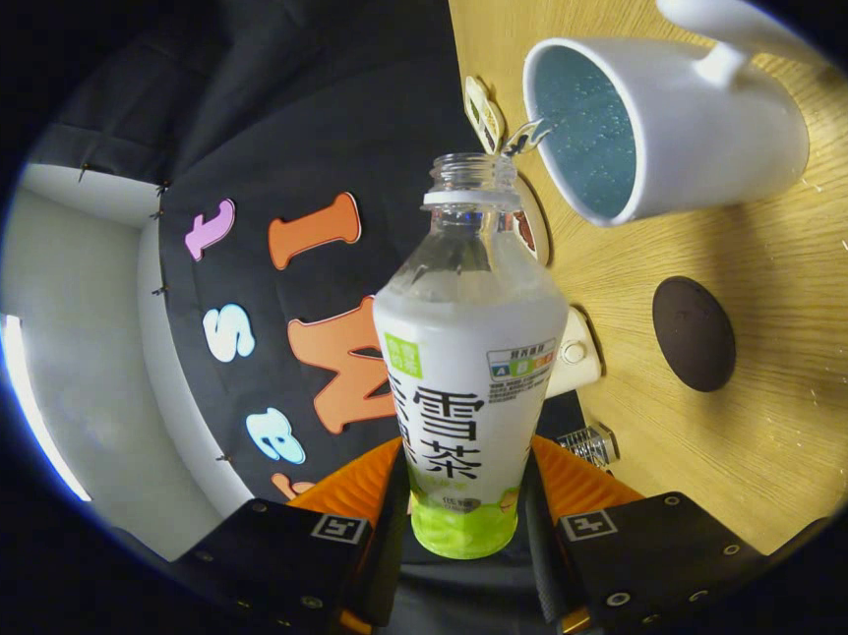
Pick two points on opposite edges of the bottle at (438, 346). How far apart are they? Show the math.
Physical size ~ 5.0 cm
Endpoints: (378, 332), (548, 373)
Size in pixels = sqrt((548 - 378)**2 + (373 - 332)**2) = 175 px
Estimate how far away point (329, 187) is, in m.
0.760
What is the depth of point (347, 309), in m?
0.741
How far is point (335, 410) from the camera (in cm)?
74.8
